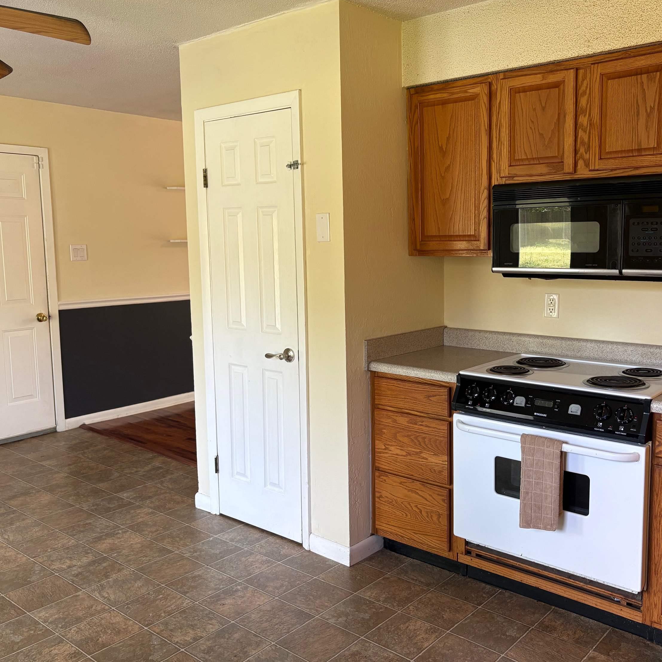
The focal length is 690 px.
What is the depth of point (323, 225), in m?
3.037
